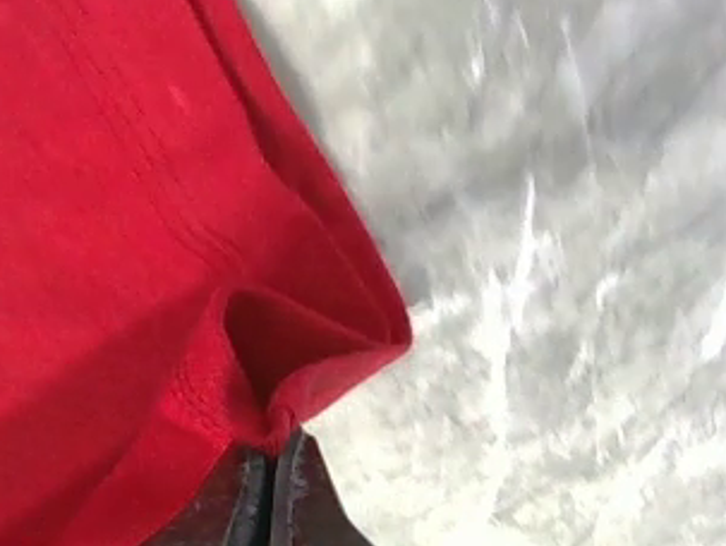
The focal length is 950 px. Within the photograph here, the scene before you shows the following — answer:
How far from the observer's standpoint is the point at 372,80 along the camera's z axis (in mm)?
172

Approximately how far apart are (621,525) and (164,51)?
0.148 metres

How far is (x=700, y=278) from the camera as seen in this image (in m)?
0.193

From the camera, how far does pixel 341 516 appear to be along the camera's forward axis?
4.12 inches

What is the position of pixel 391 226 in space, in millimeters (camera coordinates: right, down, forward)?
(5, -9, 185)

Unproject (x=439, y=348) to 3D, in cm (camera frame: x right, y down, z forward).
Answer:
(1.6, 1.6, 19.7)

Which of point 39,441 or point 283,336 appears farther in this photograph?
point 39,441

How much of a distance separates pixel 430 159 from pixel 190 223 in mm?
47

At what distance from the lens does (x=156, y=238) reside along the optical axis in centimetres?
18.1

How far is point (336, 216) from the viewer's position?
181 mm

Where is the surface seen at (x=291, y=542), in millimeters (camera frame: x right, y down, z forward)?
(-7, 28, 96)

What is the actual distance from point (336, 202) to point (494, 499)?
83 mm

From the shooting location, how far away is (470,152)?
179mm

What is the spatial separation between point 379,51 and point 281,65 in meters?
0.018

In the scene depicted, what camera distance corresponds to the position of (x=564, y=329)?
197mm

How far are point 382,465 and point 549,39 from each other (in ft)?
0.319

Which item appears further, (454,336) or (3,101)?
(454,336)

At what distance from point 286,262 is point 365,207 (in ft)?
0.061

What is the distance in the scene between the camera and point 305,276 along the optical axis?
184mm

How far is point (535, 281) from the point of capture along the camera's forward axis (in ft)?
0.628
